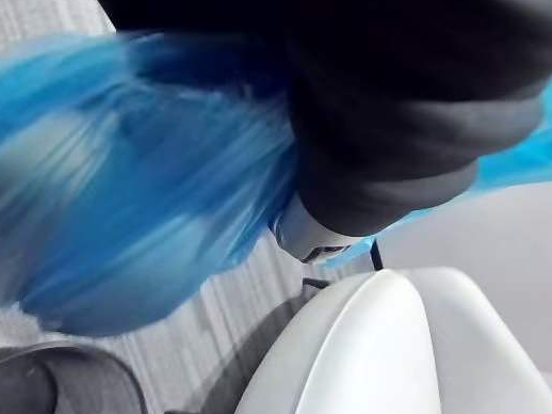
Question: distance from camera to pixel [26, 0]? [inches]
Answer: 24.4

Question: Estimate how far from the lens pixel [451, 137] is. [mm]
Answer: 68

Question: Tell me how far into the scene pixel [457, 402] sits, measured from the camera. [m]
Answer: 0.878

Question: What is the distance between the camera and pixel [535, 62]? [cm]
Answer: 6.1

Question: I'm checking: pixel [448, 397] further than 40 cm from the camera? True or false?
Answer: True.

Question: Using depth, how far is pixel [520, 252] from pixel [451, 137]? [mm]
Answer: 1545

